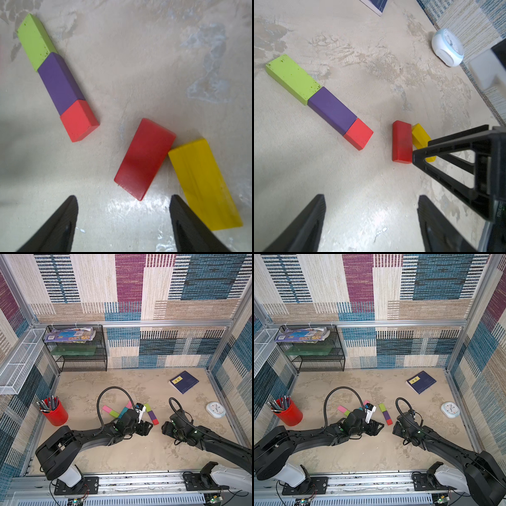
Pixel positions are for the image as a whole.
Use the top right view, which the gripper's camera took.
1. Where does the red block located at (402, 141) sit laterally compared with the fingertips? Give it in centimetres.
Right by 4.5 cm.
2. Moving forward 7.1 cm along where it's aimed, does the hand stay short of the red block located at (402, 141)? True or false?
True.
